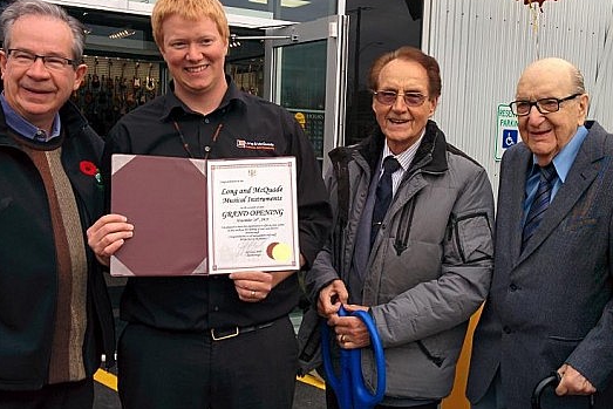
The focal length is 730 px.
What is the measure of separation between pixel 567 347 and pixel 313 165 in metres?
1.04

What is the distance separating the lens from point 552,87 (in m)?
2.43

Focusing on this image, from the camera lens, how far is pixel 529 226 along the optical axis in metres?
2.50

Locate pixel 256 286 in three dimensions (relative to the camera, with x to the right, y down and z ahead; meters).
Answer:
(-0.16, 0.26, 2.28)

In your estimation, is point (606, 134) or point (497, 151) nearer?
point (606, 134)

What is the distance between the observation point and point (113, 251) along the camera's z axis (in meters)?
2.17

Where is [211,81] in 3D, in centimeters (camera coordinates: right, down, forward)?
(-31, -40, 235)

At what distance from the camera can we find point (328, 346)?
9.24 feet

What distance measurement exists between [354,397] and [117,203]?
1.11m

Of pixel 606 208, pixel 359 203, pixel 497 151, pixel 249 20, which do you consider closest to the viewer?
pixel 606 208

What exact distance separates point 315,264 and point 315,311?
0.59 ft

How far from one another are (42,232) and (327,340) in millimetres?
1150

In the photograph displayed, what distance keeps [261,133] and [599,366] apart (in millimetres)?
1320

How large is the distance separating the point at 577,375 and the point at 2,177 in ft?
6.14

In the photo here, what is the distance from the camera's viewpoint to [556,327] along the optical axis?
2.39m

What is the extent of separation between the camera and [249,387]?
7.78 ft

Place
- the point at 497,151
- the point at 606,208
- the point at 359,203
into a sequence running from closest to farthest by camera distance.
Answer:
the point at 606,208, the point at 359,203, the point at 497,151

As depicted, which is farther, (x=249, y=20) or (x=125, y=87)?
(x=125, y=87)

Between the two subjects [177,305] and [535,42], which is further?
[535,42]

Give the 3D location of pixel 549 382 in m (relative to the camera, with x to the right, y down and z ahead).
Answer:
(0.76, 0.56, 2.29)

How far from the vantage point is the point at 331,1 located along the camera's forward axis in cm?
691

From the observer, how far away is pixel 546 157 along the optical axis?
98.5 inches

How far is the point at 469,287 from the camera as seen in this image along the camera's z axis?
8.42 feet
